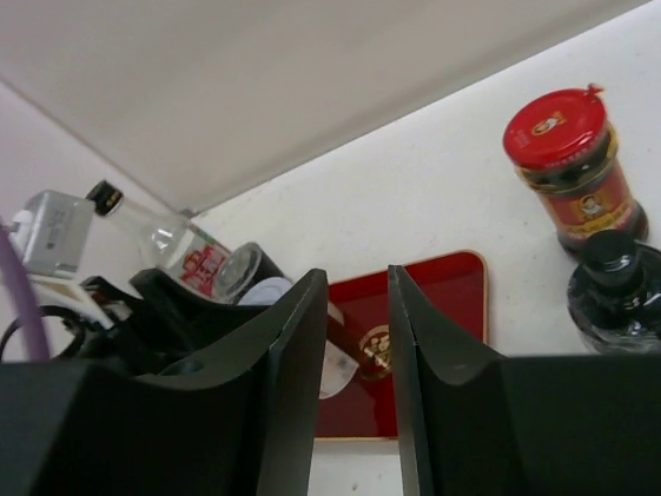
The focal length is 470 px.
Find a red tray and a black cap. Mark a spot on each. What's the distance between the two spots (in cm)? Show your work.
Red tray: at (361, 412), depth ≈ 41.2 cm
Black cap: at (106, 196), depth ≈ 43.9 cm
Offset in the image plane ≈ 31.2 cm
Depth offset = 43.9 - 41.2 = 2.7 cm
Straight-line distance = √(offset in the image plane² + depth offset²) = √(31.2² + 2.7²) = 31.3 cm
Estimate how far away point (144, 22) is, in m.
0.664
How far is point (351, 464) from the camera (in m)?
0.388
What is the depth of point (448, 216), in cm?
50.2
